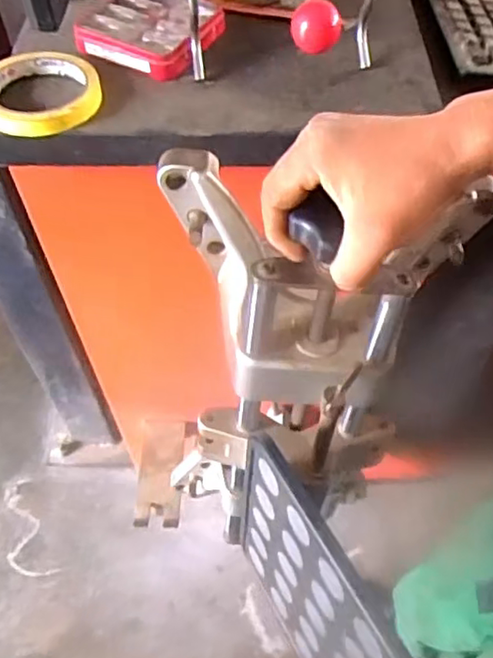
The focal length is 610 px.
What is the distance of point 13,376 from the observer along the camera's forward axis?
146.4 cm

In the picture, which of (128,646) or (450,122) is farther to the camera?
(128,646)

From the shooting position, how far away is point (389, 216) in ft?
1.05

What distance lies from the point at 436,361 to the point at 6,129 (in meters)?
0.60

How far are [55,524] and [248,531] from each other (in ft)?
2.84

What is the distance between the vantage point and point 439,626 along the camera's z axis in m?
0.96

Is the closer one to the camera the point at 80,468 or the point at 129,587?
the point at 129,587

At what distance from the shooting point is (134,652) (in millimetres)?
1153

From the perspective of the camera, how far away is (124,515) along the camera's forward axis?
127.8 cm

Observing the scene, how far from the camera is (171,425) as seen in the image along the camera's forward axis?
39.03 inches

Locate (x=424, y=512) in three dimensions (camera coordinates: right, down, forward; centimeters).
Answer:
(36.5, 37.4, 126.5)

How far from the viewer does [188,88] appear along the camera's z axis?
0.52 m

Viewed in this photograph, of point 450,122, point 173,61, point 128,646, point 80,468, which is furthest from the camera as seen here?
point 80,468

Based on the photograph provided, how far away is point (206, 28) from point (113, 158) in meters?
0.15

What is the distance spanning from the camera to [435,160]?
1.049ft

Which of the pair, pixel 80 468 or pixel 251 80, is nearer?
pixel 251 80

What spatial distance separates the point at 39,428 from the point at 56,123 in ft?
3.36

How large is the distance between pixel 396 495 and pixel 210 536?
1.272 feet

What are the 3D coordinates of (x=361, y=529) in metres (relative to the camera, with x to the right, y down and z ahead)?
(0.237, 0.407, 1.267)

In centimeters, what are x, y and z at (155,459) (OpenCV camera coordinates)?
(-13.8, 19.9, 95.3)

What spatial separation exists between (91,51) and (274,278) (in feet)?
0.99

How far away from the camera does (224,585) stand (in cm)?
118.9

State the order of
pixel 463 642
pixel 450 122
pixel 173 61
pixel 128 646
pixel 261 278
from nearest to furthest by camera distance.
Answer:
1. pixel 450 122
2. pixel 261 278
3. pixel 173 61
4. pixel 463 642
5. pixel 128 646
